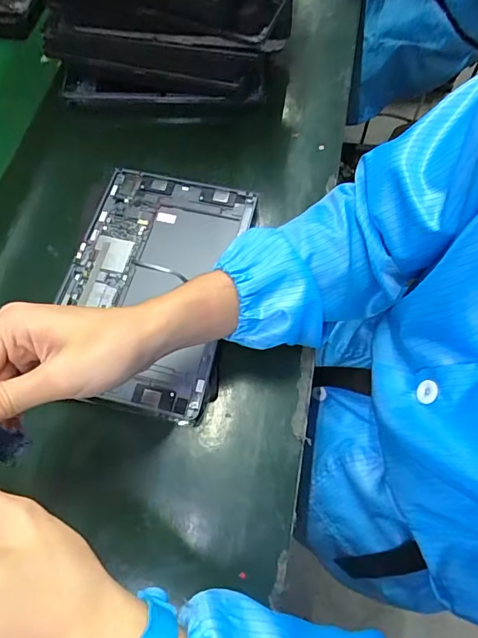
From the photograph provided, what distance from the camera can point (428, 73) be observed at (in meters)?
0.799

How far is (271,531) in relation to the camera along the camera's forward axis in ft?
1.140

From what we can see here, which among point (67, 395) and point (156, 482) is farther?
point (156, 482)

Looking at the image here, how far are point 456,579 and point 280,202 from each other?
1.234 feet

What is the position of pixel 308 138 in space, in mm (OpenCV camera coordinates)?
(83, -216, 505)

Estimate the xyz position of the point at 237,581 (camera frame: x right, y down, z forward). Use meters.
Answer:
(-0.001, 0.206, 0.332)

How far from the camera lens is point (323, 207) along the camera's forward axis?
391mm

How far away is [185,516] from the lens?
1.160ft

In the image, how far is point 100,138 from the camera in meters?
0.531

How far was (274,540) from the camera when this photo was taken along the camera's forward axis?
34.4 centimetres

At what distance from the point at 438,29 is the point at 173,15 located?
0.546 meters

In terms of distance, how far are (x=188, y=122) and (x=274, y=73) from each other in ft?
0.397

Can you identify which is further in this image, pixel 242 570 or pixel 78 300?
pixel 78 300

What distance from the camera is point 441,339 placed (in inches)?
12.91

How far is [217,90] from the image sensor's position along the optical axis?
504mm

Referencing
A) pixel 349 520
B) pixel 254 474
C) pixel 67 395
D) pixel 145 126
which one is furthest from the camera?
pixel 145 126

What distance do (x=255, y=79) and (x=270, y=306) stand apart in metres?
0.318

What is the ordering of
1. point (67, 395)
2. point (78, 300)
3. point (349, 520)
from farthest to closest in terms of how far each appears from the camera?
point (349, 520) → point (78, 300) → point (67, 395)

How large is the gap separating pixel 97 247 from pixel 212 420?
21.3cm

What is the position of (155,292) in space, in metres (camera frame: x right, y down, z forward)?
(-0.084, -0.027, 0.424)

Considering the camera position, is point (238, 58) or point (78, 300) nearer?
point (78, 300)

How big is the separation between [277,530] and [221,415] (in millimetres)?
106

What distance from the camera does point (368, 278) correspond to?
0.381 metres
